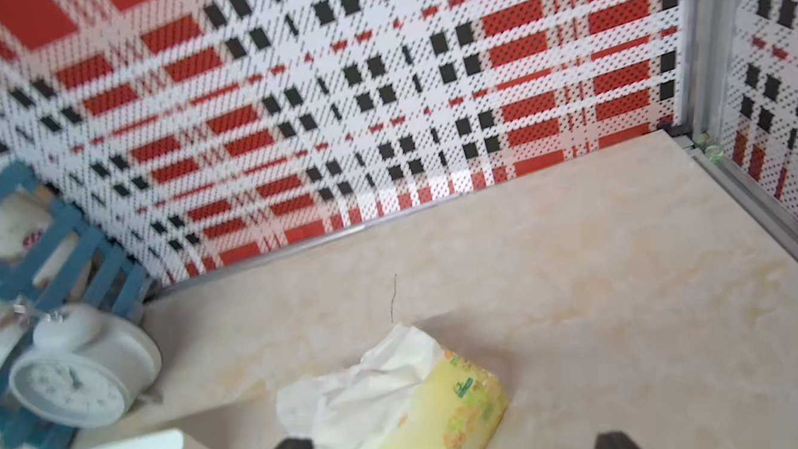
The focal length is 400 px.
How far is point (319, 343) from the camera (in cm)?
44.4
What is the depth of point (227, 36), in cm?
44.7
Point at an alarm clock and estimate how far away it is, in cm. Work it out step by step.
Location: (91, 359)
Opposite edges: (52, 421), (117, 317)
Apparent size = √((117 − 52)² + (421 − 317)²) = 123 px
True size ≈ 12.3 cm
Depth = focal length × true size ÷ apparent size = 400 × 12.3 ÷ 123 = 40.0 cm
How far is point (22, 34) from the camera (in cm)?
42.6
